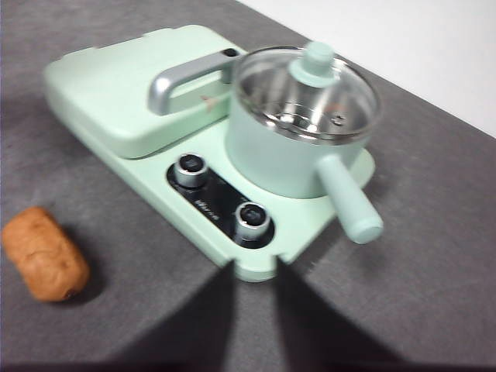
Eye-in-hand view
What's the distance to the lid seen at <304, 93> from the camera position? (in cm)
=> Its depth is about 35.5 centimeters.
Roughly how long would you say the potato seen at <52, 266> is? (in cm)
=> Maybe 8.8 centimeters.
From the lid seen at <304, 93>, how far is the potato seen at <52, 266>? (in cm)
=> It's about 27.7 centimeters.
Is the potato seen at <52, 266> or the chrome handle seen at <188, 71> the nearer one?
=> The potato is closer.
